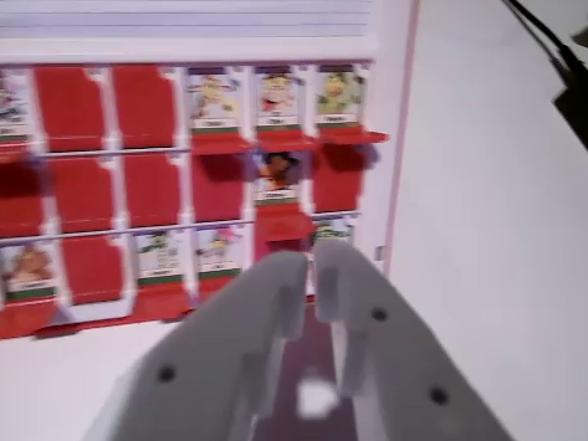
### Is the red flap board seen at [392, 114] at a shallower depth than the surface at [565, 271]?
Yes

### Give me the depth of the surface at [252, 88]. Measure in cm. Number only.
20.5

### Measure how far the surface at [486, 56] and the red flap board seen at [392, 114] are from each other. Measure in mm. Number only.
214

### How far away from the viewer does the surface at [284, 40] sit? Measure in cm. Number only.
19.9

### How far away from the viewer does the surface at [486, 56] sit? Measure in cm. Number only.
37.9

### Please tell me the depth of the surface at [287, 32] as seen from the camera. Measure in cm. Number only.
19.9

